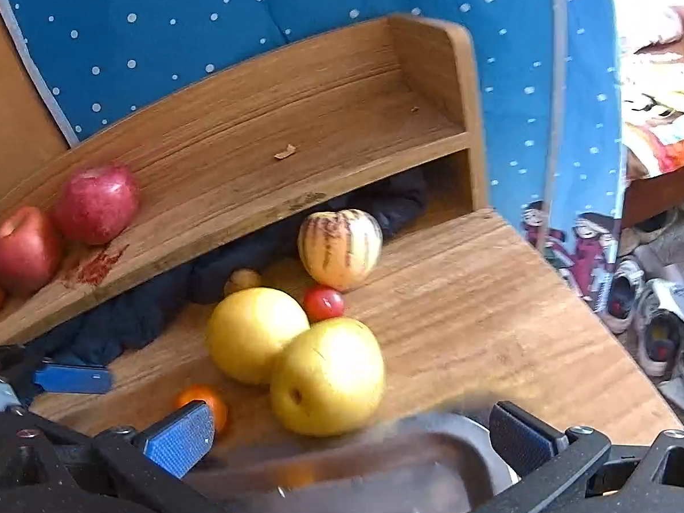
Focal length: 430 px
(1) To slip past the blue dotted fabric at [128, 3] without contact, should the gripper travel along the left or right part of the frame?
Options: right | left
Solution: right
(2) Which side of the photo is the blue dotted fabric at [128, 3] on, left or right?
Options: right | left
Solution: left
